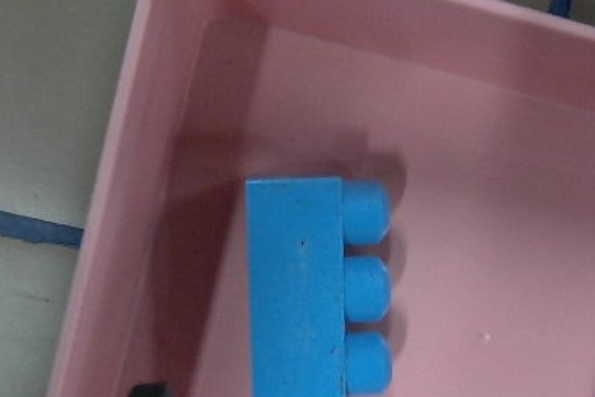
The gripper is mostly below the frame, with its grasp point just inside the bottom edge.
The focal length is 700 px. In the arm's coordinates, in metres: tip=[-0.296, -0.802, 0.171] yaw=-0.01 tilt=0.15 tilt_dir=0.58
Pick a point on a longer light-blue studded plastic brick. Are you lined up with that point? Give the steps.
Longer light-blue studded plastic brick: at (309, 288)
Spot straight below the gripper: (328, 276)
Offset right in the picture ≈ -0.008 m
Offset up in the picture ≈ -0.005 m
Picture right, in the arm's axes = (cos(yaw), sin(yaw)) = (cos(-0.01), sin(-0.01)) = (1.000, -0.010)
Picture up, in the arm's axes = (-sin(yaw), cos(yaw)) = (0.010, 1.000)
Move = offset right × picture right + offset up × picture up = -0.008 × (1.000, -0.010) + (-0.005) × (0.010, 1.000) = (-0.008, -0.005) m
Goal = tip + move = (-0.296, -0.802) + (-0.008, -0.005) = (-0.304, -0.807) m
Distance to move = √((-0.008)² + (-0.005)²) = 0.009 m
Lined up (within 0.02 m)? 0.009 < 0.02, so yes
